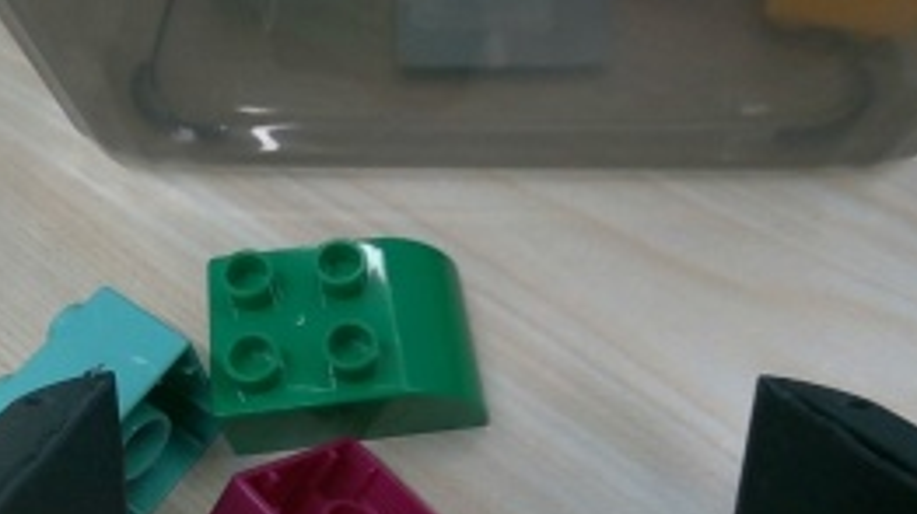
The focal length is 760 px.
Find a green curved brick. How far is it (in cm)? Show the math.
Pixel: (341, 337)
Opposite edges: (329, 242), (353, 436)
Apparent span = √((353 - 329)² + (436 - 242)²) = 195 px
Actual span ≈ 3.5 cm
Distance from the camera = focal length × actual span / apparent span = 760 × 3.5 / 195 = 13.6 cm
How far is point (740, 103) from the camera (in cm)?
14.5
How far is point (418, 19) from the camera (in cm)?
12.9
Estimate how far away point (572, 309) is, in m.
0.15
